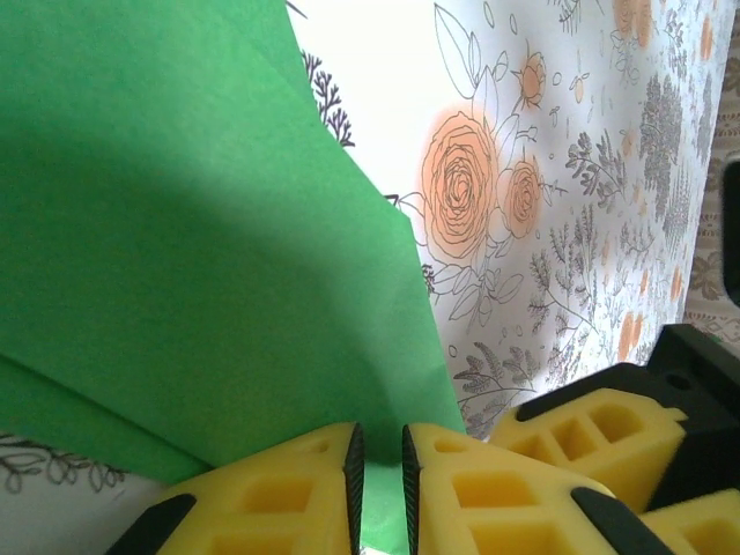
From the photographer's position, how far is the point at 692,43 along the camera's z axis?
1.208 feet

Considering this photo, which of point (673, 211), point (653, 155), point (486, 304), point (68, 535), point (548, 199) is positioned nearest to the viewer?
point (68, 535)

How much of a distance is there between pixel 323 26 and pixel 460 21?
0.048 metres

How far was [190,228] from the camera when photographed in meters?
0.060

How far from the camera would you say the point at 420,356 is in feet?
0.340

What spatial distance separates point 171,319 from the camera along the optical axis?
61 mm

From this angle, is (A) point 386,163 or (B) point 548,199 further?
(B) point 548,199

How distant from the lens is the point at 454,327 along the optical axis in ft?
0.429

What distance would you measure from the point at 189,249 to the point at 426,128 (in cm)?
6.8

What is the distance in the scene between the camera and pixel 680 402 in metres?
0.115

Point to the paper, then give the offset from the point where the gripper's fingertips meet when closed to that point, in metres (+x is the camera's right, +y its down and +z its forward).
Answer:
(197, 256), offset (-0.026, -0.037, -0.032)

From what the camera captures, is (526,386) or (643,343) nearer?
(526,386)

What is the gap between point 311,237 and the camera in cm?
7.4

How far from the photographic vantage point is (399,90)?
0.098 m

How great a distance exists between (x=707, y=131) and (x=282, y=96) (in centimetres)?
61.6

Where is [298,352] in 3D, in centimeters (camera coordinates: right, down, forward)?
(-1.3, 1.3, 7.8)

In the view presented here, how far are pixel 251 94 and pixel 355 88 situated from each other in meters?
0.031

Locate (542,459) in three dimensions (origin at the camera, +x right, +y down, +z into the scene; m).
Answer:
(0.043, 0.046, 0.114)
